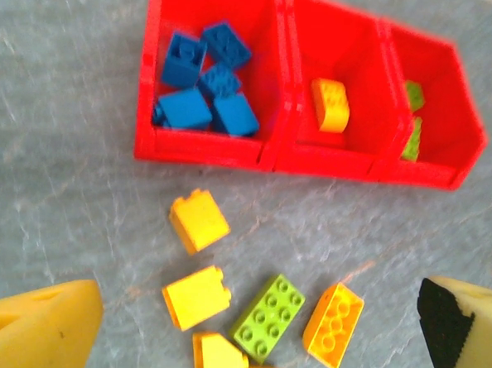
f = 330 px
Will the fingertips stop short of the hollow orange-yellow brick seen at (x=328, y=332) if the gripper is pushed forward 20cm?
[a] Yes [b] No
b
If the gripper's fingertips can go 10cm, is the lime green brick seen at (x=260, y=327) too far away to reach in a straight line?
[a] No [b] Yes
b
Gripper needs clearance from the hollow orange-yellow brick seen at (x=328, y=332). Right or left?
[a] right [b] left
b
